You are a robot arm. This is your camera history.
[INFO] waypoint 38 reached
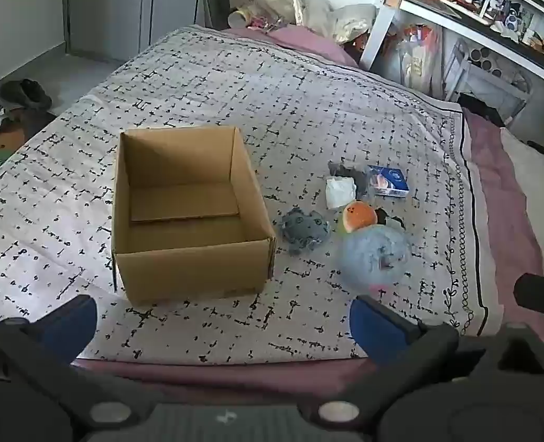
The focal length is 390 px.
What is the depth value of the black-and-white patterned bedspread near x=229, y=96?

713 mm

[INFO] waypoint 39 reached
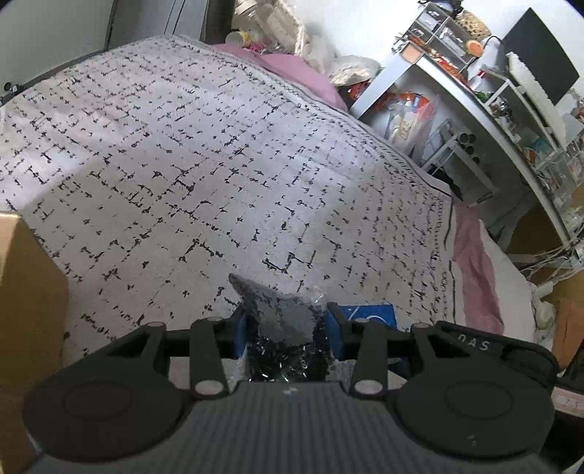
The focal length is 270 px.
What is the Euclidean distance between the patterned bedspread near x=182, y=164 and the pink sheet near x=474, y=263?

501 mm

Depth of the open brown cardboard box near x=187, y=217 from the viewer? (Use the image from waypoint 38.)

480 mm

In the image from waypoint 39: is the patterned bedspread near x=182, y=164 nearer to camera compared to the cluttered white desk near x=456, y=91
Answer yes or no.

Yes

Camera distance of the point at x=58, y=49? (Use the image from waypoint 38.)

1545 mm

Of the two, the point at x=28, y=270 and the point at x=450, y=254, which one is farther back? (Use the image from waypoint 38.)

The point at x=450, y=254

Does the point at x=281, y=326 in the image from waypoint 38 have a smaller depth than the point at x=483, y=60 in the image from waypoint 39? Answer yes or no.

Yes

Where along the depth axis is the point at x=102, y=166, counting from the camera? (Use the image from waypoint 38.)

525 mm

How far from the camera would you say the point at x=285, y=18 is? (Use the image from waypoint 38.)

1049 mm

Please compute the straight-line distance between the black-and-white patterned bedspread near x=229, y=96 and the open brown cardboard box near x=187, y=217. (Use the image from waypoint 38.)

330 mm

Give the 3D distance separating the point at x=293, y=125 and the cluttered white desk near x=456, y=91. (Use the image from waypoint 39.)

379 mm

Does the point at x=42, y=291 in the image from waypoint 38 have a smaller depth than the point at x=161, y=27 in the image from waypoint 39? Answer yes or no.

Yes

